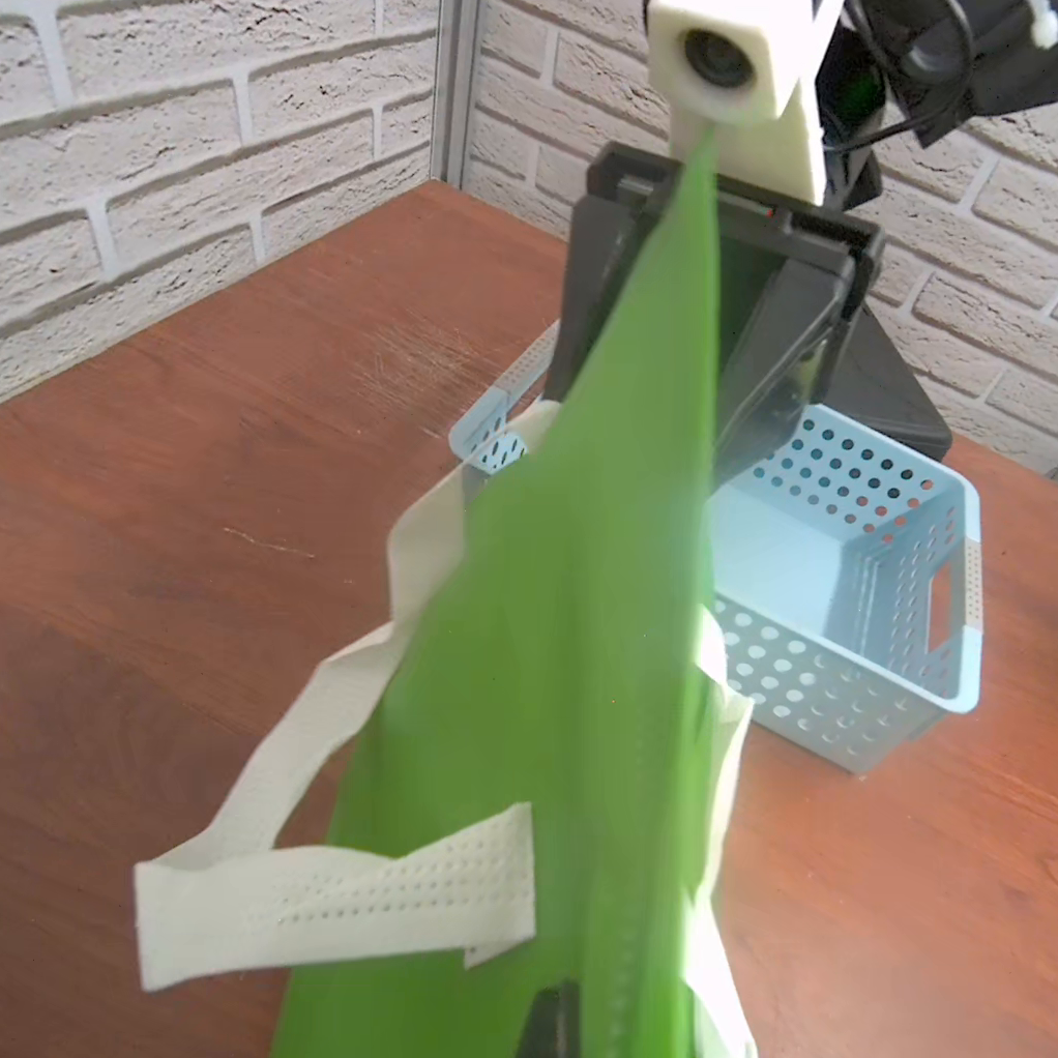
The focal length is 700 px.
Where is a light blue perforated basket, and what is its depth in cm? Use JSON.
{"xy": [848, 524], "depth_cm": 52.2}
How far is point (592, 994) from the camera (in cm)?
8.0
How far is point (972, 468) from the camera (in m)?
0.649
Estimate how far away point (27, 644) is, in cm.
33.3
